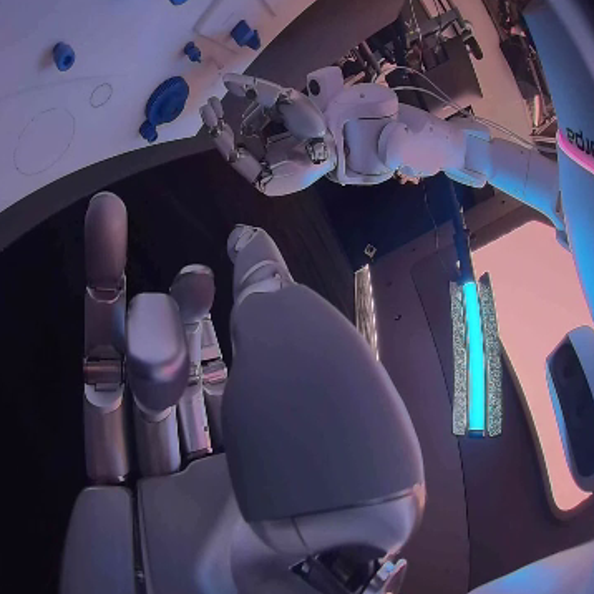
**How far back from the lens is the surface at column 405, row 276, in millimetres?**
2711 millimetres

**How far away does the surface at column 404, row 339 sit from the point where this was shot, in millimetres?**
2222 millimetres

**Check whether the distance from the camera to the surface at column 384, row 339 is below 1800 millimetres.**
No

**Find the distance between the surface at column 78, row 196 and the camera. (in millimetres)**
206 millimetres

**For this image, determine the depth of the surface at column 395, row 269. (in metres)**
2.846 metres

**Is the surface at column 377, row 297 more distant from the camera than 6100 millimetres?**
No

